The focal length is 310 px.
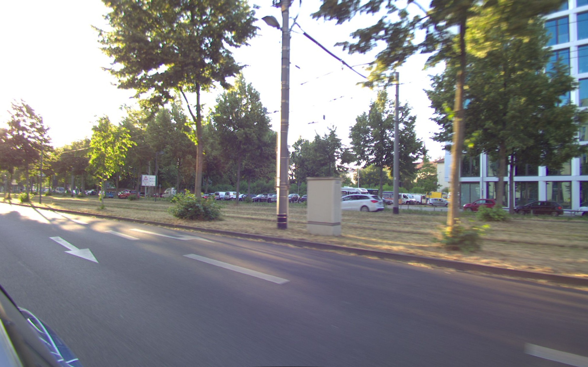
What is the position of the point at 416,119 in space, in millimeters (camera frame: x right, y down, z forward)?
(11824, -5695, 28445)

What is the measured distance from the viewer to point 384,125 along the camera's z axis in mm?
28299

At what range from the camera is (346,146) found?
2213 cm

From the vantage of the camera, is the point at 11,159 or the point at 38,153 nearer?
the point at 11,159

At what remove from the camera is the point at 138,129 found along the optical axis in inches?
1589

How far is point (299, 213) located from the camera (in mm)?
20947

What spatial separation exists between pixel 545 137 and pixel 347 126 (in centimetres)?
1527

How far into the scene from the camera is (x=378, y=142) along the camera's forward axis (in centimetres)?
2871

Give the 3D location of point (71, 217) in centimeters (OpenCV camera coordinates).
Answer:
(-1212, 191, 1701)

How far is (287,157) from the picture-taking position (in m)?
10.2

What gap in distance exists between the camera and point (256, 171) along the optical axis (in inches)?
1748

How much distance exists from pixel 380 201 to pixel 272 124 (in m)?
12.7

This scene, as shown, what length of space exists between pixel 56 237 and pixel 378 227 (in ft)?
37.3

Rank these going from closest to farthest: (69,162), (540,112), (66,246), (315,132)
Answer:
(66,246)
(540,112)
(315,132)
(69,162)

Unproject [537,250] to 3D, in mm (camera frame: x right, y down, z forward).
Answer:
(5755, 1542, 7092)

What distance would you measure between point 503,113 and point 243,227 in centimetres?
1425

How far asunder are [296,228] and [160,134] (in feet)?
79.9

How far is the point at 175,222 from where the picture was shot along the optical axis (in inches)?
483

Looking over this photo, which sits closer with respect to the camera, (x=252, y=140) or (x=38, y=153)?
(x=252, y=140)

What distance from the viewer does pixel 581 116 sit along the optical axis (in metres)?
12.6

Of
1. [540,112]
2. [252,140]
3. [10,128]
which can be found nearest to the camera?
[540,112]

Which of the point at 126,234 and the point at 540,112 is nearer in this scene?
the point at 126,234

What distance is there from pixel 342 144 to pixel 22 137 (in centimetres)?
3158
